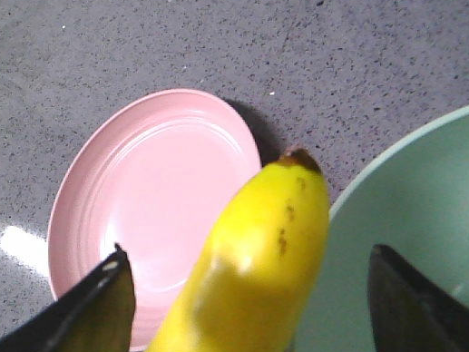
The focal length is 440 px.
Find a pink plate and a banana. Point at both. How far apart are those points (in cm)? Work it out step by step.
Pink plate: at (151, 181), depth ≈ 36.9 cm
Banana: at (225, 333), depth ≈ 13.1 cm
Difference across the image ≈ 7.9 cm
Depth difference = 36.9 - 13.1 = 23.8 cm
Total distance = √(difference across the image² + depth difference²) = √(7.9² + 23.8²) = 25.1 cm
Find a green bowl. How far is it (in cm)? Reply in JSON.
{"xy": [444, 197], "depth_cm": 20.9}
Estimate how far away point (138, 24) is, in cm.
47.3
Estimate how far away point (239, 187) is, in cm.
32.0
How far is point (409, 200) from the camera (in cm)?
20.5
